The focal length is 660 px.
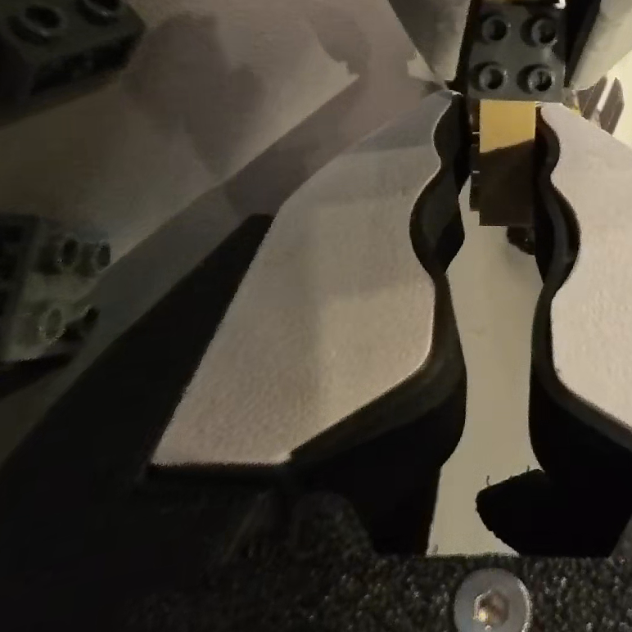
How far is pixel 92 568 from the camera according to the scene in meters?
0.07

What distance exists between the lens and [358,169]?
0.340 ft

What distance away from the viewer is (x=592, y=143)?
99 mm

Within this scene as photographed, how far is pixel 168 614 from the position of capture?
6.1 centimetres

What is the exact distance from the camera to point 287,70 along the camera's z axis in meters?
0.12

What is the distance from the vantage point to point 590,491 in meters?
0.07

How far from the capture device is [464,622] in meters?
0.06
